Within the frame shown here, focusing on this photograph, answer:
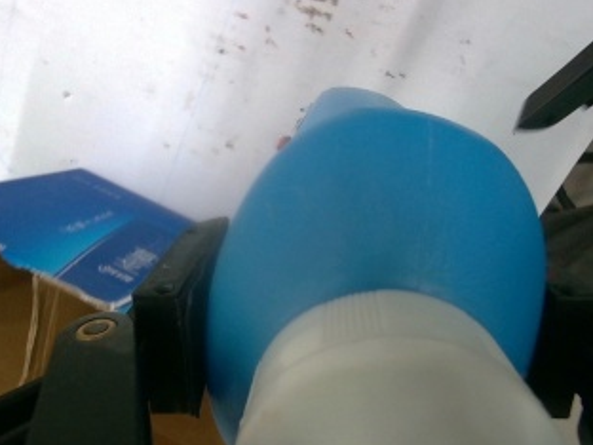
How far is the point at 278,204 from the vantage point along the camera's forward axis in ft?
0.242

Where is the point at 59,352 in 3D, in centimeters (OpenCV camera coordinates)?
(-3.7, 2.1, 6.5)

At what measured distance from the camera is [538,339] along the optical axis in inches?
2.98

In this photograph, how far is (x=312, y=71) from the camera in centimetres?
33.2

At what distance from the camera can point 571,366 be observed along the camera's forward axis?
0.075 m

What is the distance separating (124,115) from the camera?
36.6 centimetres

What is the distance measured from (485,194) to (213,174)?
0.318 m

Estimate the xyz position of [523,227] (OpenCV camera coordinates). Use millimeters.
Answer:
(40, 1, 73)

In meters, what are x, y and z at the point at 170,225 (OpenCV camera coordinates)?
(-0.108, 0.002, 0.353)

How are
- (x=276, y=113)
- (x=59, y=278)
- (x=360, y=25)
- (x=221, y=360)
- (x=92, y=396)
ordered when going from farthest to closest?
(x=276, y=113)
(x=360, y=25)
(x=59, y=278)
(x=221, y=360)
(x=92, y=396)

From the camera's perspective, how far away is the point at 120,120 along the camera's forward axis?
36.8 centimetres

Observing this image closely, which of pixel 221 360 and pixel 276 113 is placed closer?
pixel 221 360

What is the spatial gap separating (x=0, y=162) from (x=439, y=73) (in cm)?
40.9

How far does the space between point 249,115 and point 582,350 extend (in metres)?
0.312

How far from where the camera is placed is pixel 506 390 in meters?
0.047

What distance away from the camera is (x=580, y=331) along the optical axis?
7.4 centimetres

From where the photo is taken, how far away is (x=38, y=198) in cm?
29.9

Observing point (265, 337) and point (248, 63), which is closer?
point (265, 337)

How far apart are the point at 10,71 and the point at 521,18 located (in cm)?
43.1

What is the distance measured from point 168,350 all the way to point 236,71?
0.306 metres

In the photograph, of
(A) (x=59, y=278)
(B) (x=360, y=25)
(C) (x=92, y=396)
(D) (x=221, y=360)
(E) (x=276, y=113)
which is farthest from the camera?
(E) (x=276, y=113)

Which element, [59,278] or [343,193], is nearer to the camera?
[343,193]
